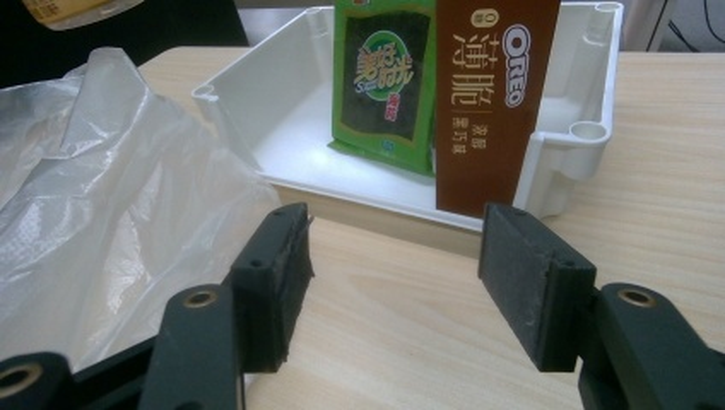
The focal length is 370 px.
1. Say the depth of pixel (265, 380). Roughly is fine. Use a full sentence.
In camera coordinates, pixel (265, 380) has a depth of 0.20 m.
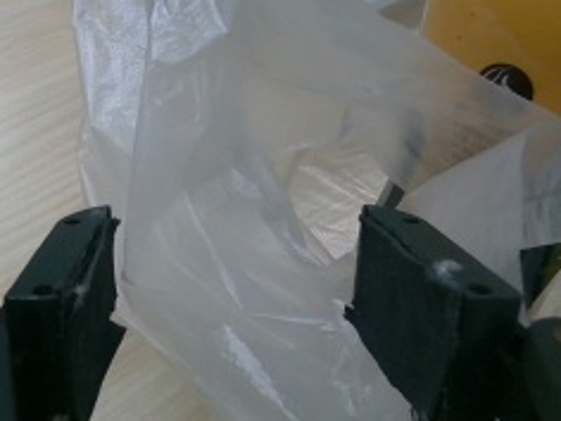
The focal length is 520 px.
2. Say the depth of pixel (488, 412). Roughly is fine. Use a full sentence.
In camera coordinates, pixel (488, 412) has a depth of 0.08 m.
